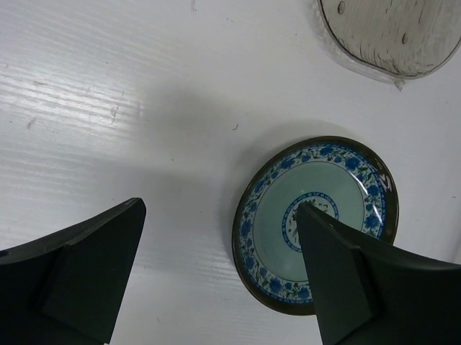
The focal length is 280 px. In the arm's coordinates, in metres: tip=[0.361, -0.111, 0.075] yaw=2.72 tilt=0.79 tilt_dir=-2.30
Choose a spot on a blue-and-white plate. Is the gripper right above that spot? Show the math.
Blue-and-white plate: pixel (333, 172)
Where the gripper would land: (197, 186)
Error right in the picture ≈ 0.112 m
Error up in the picture ≈ 0.007 m
Picture right, in the arm's axes = (cos(yaw), sin(yaw)) = (cos(2.72), sin(2.72)) = (-0.912, 0.409)
Picture up, in the arm's axes = (-sin(yaw), cos(yaw)) = (-0.409, -0.912)
Move = error right · picture right + error up · picture up = 0.112 · (-0.912, 0.409) + 0.007 · (-0.409, -0.912) = (-0.105, 0.039) m
Goal = tip + move = (0.361, -0.111) + (-0.105, 0.039) = (0.256, -0.072) m
Distance to move = √((-0.105)² + 0.039²) = 0.112 m
Lined up (within 0.02 m)? 0.112 ≥ 0.02, so no
